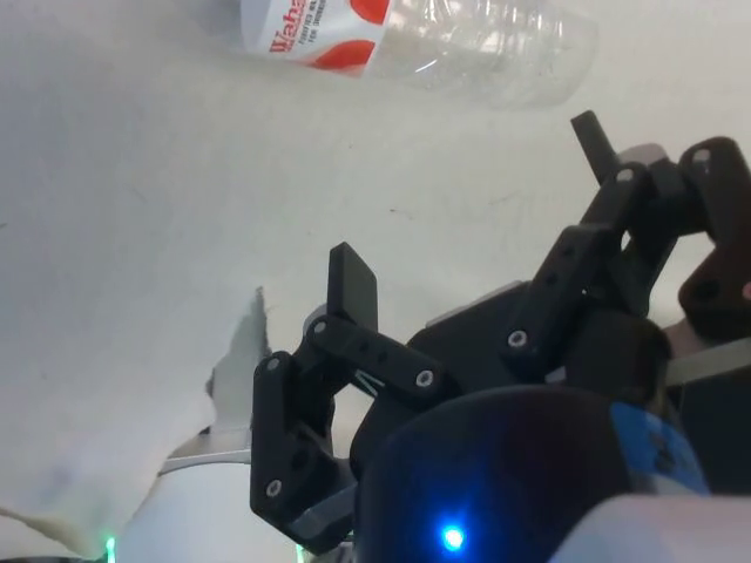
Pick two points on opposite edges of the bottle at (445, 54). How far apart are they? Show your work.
True size: about 15.6 cm
Endpoints: (255, 54), (594, 54)
Size in pixels = 594 - 255 = 339 px
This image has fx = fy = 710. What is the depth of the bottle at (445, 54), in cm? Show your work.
Depth = focal length * true size / size in pixels = 710 * 15.6 / 339 = 32.7 cm
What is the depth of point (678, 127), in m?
0.46
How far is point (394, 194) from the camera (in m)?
0.44
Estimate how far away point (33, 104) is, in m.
0.35
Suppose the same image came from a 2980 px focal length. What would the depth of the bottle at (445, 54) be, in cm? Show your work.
Depth = focal length * true size / size in pixels = 2980 * 15.6 / 339 = 137.1 cm
